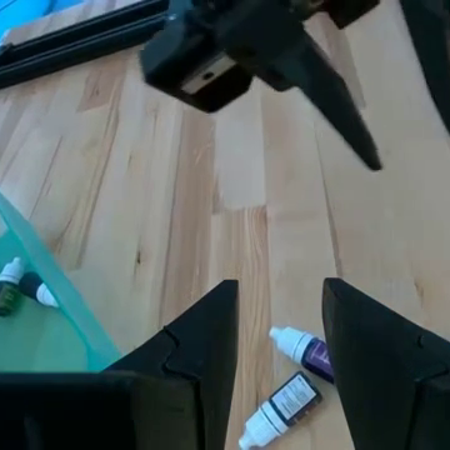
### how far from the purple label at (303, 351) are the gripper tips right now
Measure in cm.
12.0

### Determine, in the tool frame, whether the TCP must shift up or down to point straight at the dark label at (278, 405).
down

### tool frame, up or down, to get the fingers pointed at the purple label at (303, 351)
down

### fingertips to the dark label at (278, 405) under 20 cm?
yes

